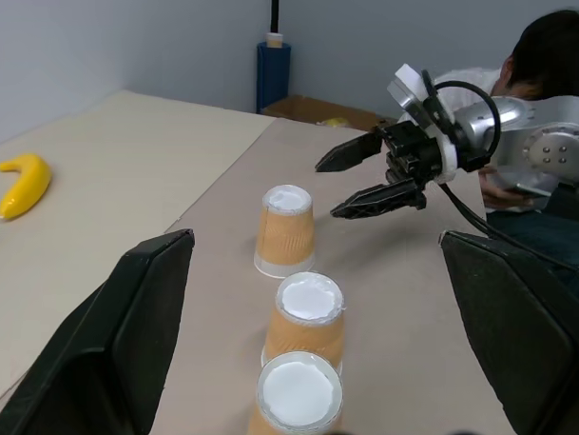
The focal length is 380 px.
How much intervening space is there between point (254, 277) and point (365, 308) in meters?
0.12

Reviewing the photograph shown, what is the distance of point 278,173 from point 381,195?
27.5 cm

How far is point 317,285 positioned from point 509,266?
0.22 meters

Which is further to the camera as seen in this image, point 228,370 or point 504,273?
point 228,370

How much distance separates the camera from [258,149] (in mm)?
662

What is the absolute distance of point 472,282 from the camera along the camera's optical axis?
0.09m

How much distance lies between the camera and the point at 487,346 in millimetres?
83

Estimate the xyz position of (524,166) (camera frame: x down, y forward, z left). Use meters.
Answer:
(-0.049, 0.357, -0.223)

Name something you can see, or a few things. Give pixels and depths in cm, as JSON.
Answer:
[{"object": "person", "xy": [541, 47], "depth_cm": 83.9}]

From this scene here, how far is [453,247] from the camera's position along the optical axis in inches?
3.85

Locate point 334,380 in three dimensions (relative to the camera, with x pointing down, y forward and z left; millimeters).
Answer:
(100, 229, -27)

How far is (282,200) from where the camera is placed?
0.38 meters

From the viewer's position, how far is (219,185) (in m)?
0.56

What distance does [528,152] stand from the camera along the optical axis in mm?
346

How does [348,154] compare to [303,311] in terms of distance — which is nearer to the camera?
[303,311]

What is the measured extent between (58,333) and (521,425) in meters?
0.09

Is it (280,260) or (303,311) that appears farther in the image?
(280,260)

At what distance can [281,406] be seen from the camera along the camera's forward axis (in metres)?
0.22
